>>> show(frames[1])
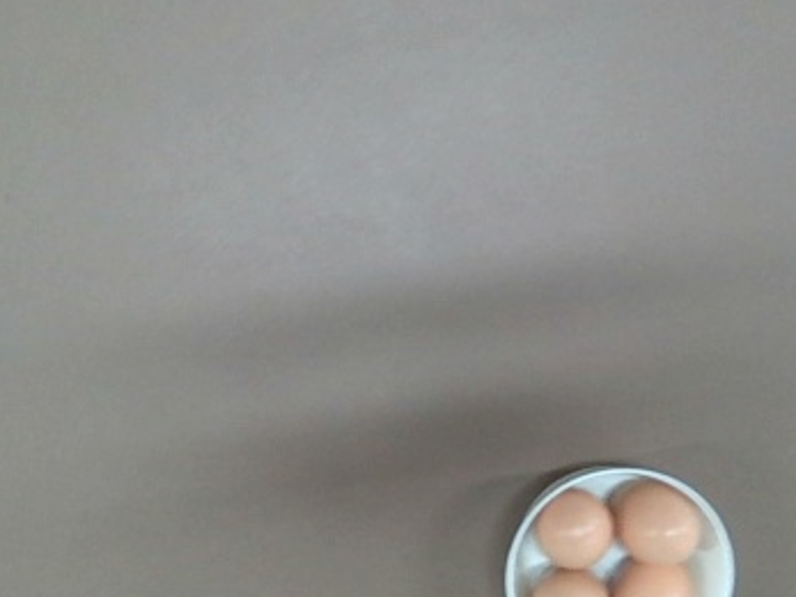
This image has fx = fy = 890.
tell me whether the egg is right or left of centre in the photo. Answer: right
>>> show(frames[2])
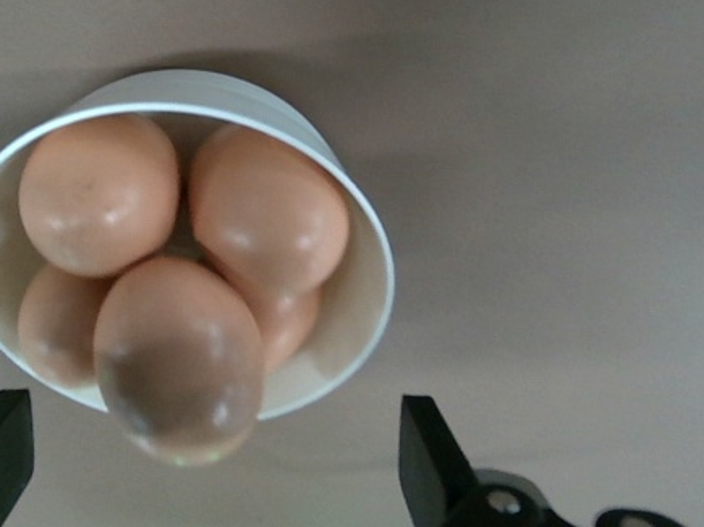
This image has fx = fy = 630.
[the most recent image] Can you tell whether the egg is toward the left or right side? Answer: left
